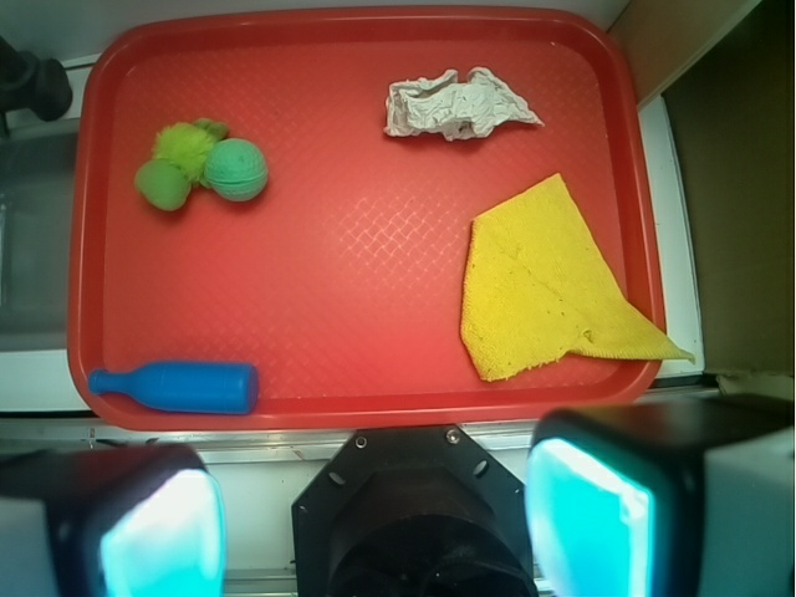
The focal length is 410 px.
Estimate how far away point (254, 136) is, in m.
0.293
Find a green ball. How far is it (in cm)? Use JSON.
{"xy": [236, 168], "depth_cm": 25.3}
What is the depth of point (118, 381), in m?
0.260
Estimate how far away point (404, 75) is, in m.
0.298
